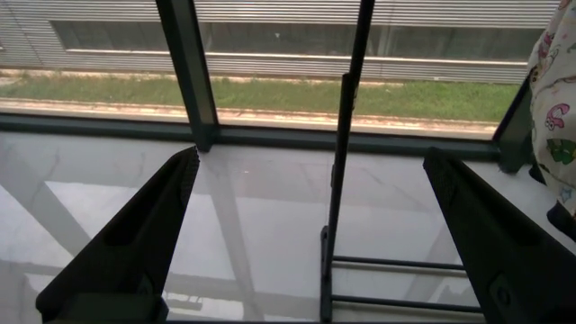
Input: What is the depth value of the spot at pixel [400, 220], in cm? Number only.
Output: 103.5
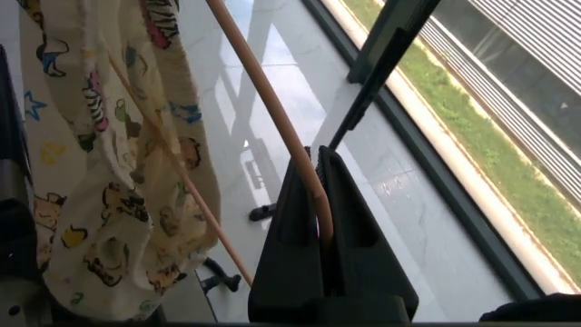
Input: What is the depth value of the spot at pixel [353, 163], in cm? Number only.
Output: 115.0
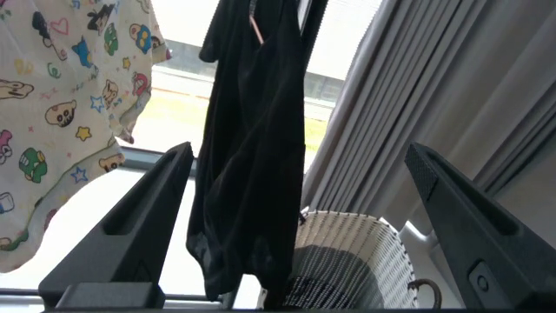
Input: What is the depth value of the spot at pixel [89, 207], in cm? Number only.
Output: 124.7
